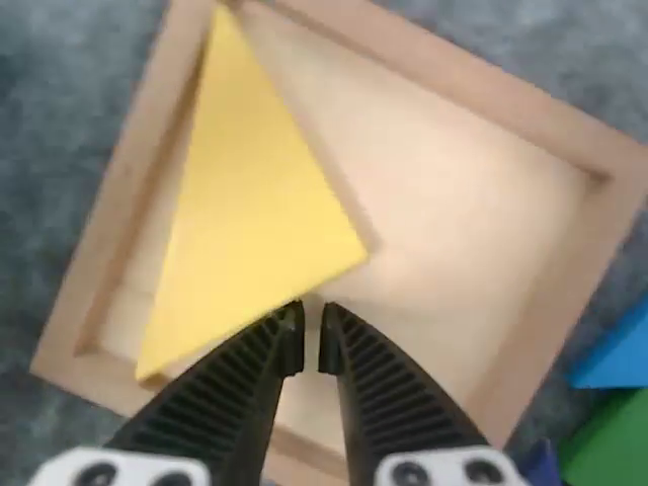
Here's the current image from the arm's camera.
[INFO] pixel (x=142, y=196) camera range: 12.4 centimetres
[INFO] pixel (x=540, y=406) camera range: 13.6 centimetres
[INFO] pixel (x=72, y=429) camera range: 14.0 centimetres
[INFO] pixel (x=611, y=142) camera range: 11.7 centimetres
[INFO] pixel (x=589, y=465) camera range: 13.3 centimetres
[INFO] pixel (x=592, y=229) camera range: 12.4 centimetres
